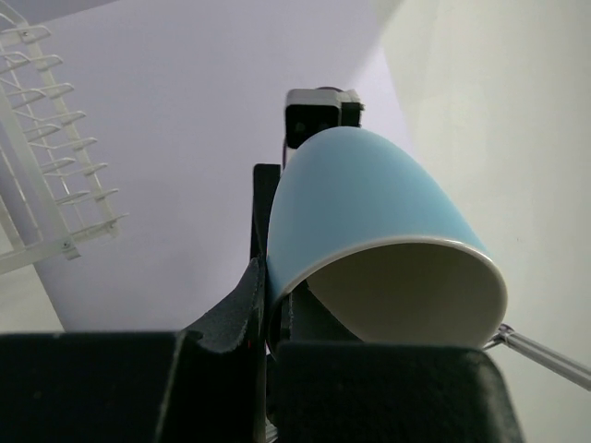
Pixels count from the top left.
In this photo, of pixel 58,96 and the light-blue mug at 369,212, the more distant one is pixel 58,96.
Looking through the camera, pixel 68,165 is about 29.1 inches away.
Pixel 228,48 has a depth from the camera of 31.0 inches.
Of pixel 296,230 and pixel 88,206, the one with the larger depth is pixel 88,206.
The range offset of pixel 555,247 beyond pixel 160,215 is 10.8 inches.
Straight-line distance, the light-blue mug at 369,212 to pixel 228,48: 31.2 inches.
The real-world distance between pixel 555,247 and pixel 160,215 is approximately 43.5 inches.
